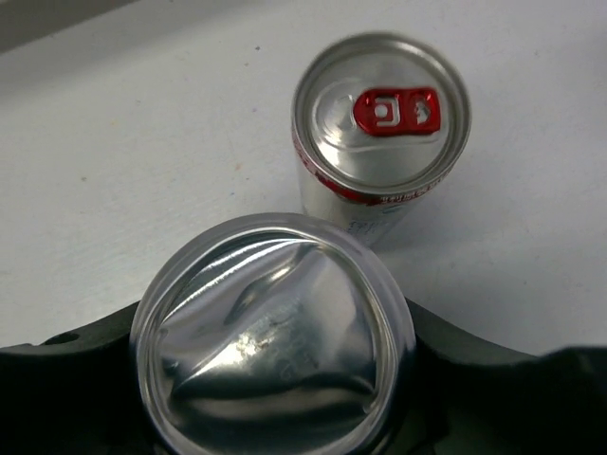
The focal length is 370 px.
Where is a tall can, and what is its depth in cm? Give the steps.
Position in the image: (380, 125)
Edge pixels: (295, 93), (449, 171)
Size in pixels = √((449 − 295)² + (171 − 93)²) = 173 px
Actual size ≈ 5.0 cm
Distance from the camera = focal length × actual size / size in pixels = 370 × 5.0 / 173 = 10.7 cm
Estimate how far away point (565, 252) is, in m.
0.228
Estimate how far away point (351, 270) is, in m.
0.088
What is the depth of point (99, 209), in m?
0.243
